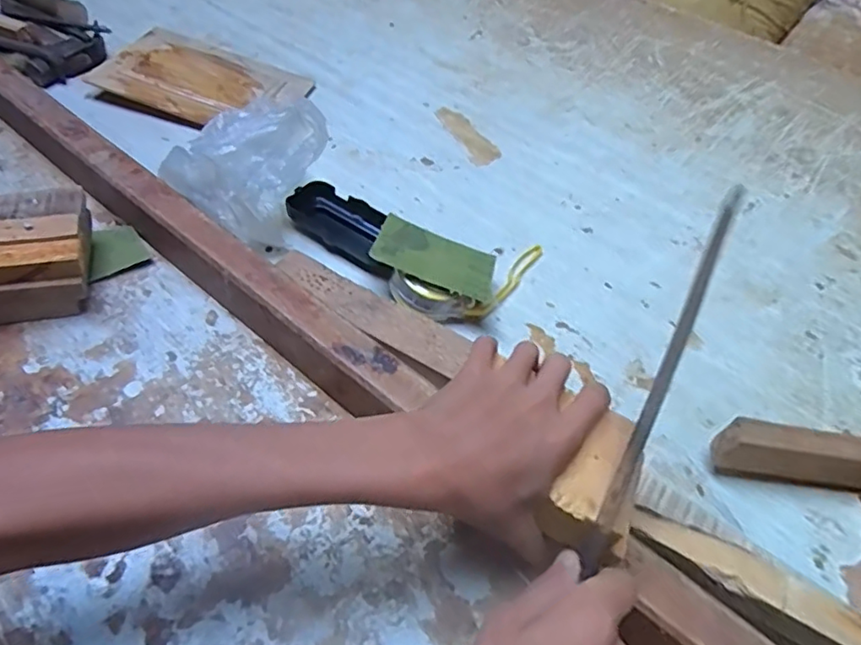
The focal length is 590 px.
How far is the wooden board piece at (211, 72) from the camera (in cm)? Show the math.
Edges: (81, 78), (313, 88)
Real size ~ 27.0 cm
Size in the image = sqrt((313 - 81)**2 + (88 - 78)**2) = 232 px
Distance = focal length * real size / size in the image = 590 * 27.0 / 232 = 68.7 cm
